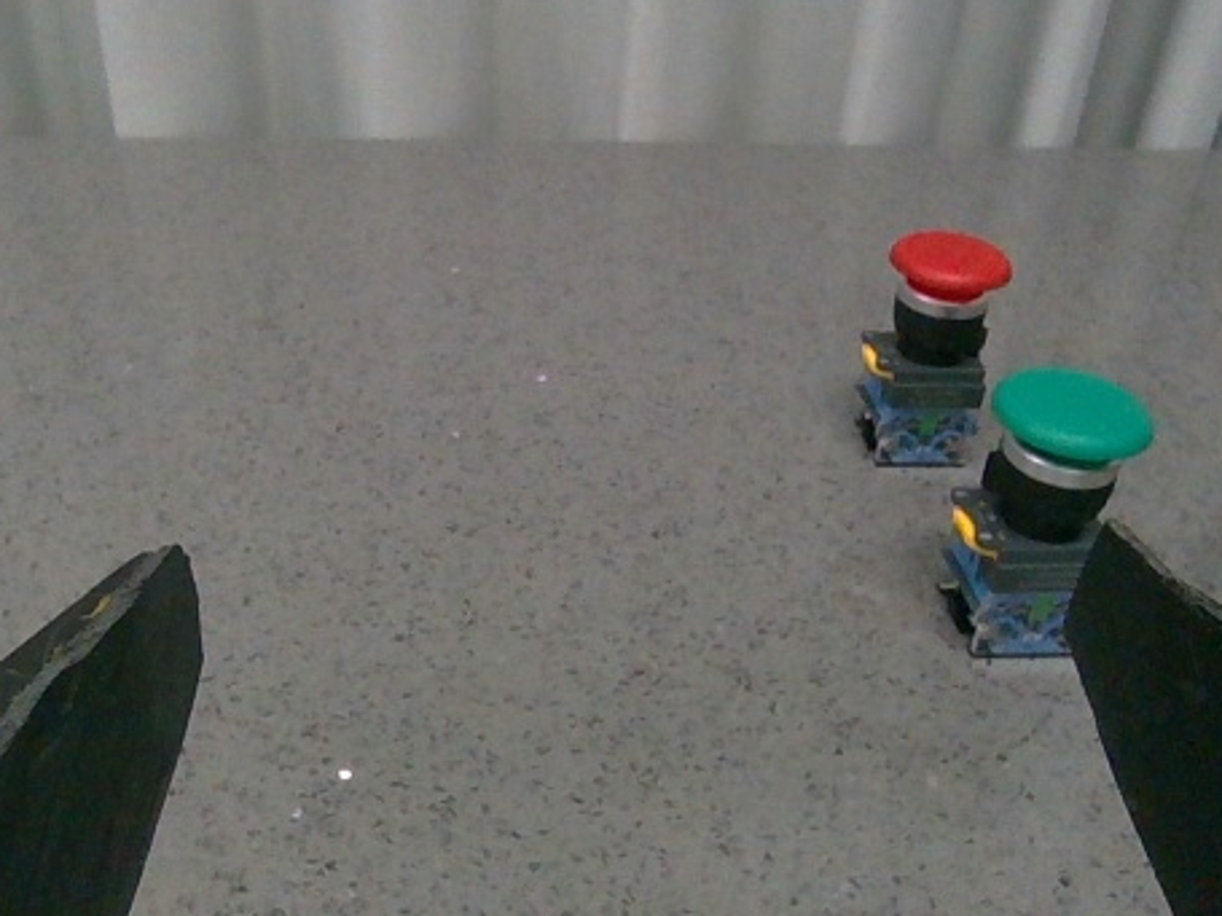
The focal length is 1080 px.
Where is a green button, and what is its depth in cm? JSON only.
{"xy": [1062, 412], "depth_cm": 27.1}
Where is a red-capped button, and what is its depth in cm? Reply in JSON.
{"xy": [946, 264], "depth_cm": 34.4}
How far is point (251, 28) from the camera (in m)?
0.667
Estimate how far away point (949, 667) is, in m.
0.294
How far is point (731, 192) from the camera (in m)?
0.609
